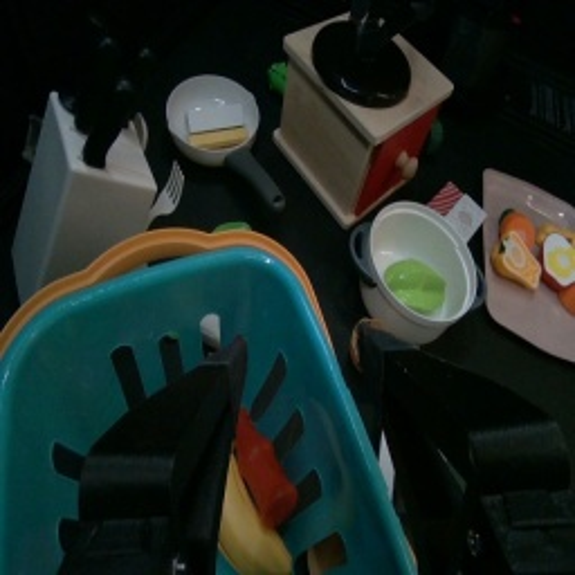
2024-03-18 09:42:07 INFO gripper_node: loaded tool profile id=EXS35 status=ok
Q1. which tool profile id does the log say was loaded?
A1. the log says the tool profile id is EXS35.

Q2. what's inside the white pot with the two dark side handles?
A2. there's a light green leafy-looking piece in the pot.

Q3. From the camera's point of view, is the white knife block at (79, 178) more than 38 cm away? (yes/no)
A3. No

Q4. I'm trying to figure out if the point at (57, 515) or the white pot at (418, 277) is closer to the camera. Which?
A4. The point at (57, 515)

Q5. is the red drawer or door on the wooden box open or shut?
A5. it looks shut

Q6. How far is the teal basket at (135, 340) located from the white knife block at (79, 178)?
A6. 9.6 cm

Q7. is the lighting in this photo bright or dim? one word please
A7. dim

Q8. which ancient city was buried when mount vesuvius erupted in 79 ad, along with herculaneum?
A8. pompeii

